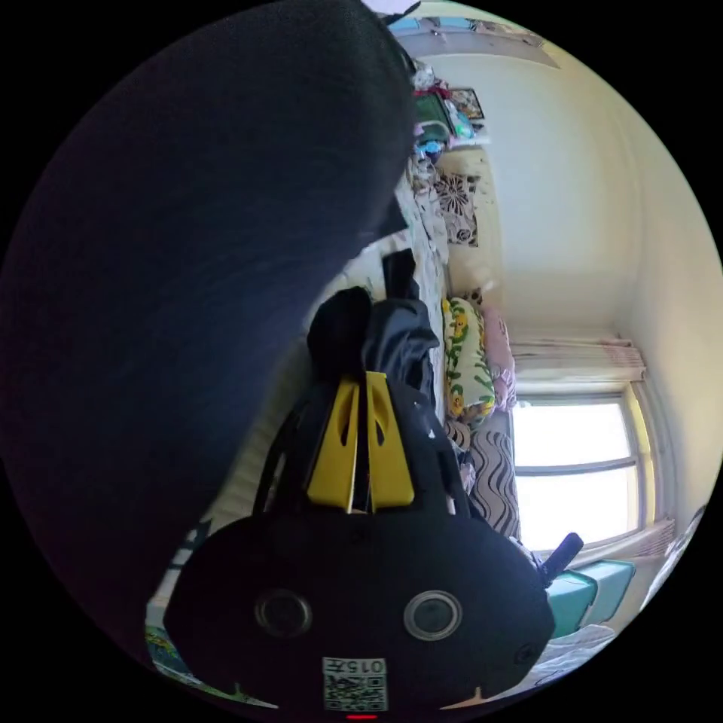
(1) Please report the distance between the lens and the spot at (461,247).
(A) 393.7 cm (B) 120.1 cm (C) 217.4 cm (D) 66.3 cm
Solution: C
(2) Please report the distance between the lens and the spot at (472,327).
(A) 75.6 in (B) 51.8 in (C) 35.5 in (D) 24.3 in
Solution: A
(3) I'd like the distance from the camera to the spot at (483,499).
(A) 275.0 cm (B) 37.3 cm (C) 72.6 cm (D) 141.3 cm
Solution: D
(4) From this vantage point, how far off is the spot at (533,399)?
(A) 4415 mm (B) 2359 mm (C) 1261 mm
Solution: B
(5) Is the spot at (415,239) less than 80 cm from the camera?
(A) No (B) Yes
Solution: A
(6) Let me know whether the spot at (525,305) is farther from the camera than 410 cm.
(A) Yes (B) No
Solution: B
